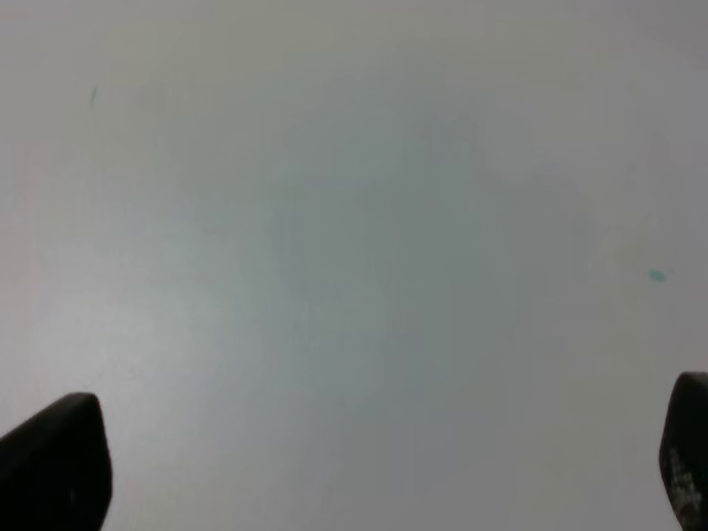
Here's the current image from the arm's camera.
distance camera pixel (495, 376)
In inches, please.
14.6 inches
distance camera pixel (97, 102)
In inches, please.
17.2 inches
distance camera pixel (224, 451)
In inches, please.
13.5 inches
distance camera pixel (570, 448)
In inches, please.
14.0 inches
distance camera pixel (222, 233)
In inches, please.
15.8 inches
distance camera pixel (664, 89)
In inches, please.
18.9 inches
